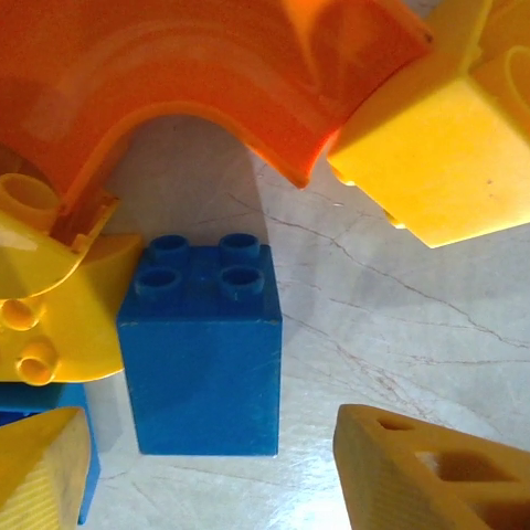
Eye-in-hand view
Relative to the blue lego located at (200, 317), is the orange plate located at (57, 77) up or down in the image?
up
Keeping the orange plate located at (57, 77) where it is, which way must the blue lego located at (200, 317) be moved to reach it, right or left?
left
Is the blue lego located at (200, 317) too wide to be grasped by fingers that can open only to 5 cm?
no
